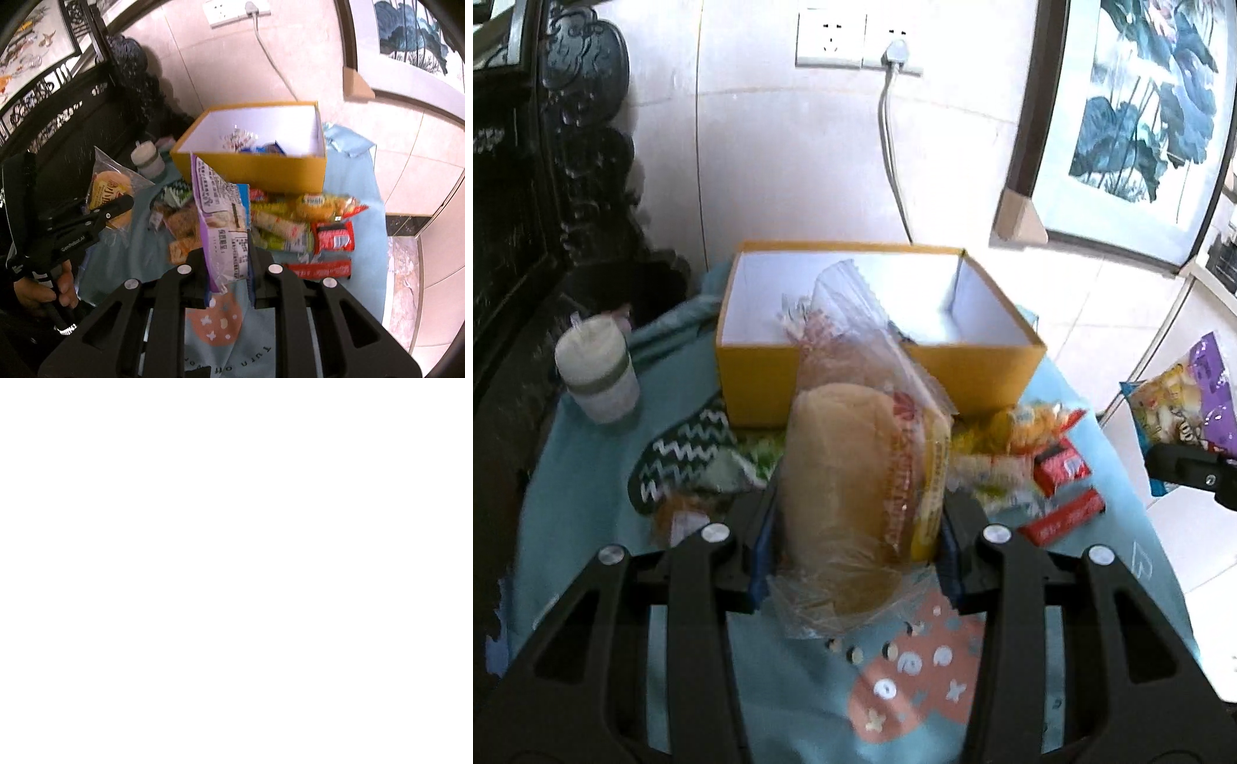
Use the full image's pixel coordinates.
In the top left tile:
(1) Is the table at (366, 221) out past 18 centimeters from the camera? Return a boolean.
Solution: True
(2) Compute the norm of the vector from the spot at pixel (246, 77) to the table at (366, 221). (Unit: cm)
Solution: 48.5 centimeters
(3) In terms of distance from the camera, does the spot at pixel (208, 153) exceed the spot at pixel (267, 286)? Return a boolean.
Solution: True
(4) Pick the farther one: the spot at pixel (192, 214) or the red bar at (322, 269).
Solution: The spot at pixel (192, 214)
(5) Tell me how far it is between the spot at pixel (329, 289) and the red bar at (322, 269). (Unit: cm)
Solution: 23.0 centimeters
